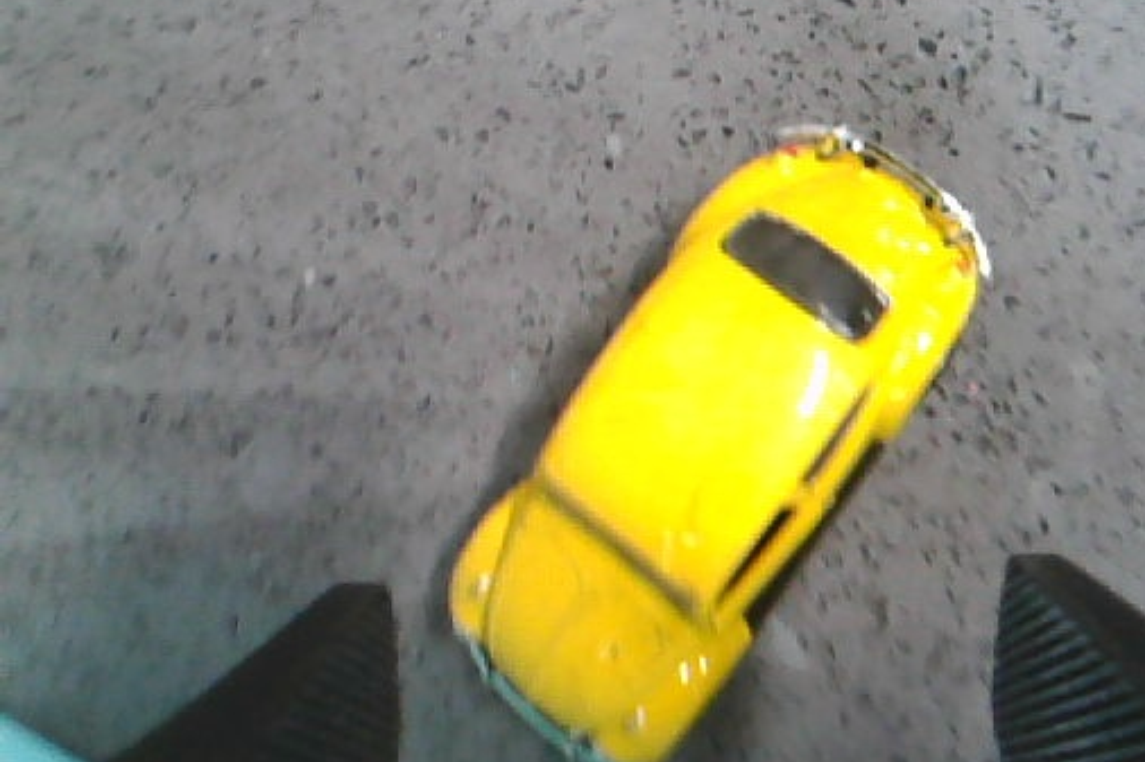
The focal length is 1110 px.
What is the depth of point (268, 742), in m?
0.08
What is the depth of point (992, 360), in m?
0.19
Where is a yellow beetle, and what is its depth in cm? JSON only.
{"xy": [806, 308], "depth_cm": 16.5}
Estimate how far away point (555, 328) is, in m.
0.21
